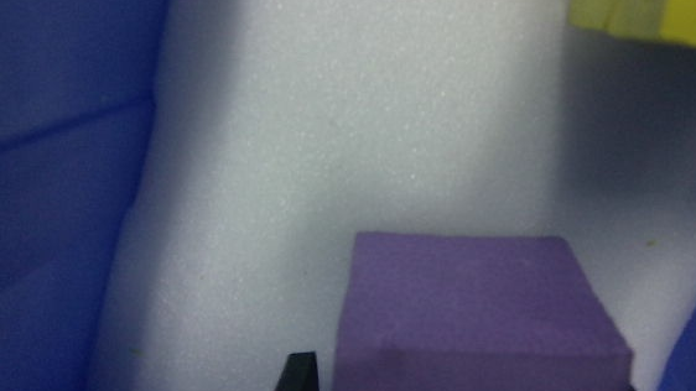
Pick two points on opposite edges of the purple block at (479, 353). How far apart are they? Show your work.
Actual size ~ 5.8 cm
Endpoints: (336, 349), (630, 358)
Apparent size = sqrt((630 - 336)**2 + (358 - 349)**2) = 294 px
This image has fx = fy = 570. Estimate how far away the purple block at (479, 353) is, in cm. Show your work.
Depth = focal length * actual size / apparent size = 570 * 5.8 / 294 = 11.2 cm
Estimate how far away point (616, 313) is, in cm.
17.5
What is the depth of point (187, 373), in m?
0.18
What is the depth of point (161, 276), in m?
0.17
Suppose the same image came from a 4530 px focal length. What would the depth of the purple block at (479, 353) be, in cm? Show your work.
Depth = focal length * actual size / apparent size = 4530 * 5.8 / 294 = 89.4 cm
